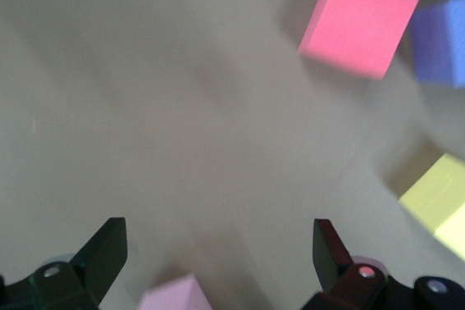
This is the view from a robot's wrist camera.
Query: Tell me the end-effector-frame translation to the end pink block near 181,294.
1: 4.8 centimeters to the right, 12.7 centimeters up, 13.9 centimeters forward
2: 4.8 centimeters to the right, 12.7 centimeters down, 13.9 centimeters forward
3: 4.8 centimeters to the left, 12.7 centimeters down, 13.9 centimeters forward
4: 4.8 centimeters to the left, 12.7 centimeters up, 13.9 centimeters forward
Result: 3
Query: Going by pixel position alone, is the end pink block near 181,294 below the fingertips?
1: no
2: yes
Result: 2
